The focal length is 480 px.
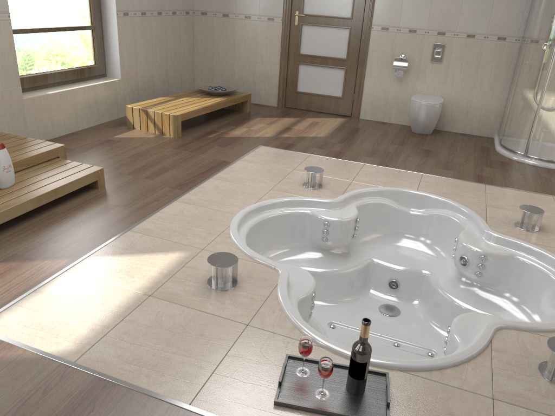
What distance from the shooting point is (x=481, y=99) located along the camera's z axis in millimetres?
5268

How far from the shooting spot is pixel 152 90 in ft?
18.4

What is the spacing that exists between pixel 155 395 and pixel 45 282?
37.3 inches

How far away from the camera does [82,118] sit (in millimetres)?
4651

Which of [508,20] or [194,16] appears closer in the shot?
[508,20]

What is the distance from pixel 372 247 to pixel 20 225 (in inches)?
93.8

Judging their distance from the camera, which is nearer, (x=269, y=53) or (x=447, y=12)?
(x=447, y=12)

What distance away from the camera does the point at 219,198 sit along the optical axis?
334cm

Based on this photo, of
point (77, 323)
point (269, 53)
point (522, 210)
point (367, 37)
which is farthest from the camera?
point (269, 53)

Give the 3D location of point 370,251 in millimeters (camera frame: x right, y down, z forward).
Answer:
(694, 326, 3591)

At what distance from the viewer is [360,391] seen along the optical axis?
1.74 meters

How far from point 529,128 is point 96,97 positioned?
4181 millimetres

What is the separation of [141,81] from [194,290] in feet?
12.3

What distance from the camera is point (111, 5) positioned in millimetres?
4792

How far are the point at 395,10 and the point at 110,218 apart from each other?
13.0 ft

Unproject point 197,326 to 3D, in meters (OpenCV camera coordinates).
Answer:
(-0.35, 0.51, 2.06)

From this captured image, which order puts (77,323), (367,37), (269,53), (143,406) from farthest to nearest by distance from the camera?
(269,53)
(367,37)
(77,323)
(143,406)

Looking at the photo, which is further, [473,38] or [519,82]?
[473,38]

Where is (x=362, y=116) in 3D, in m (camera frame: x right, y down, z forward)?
(1.02, -1.11, 5.81)

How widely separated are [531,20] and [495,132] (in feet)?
4.14

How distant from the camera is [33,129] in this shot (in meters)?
4.14

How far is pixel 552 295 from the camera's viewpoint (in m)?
2.75

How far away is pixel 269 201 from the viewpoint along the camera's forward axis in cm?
330
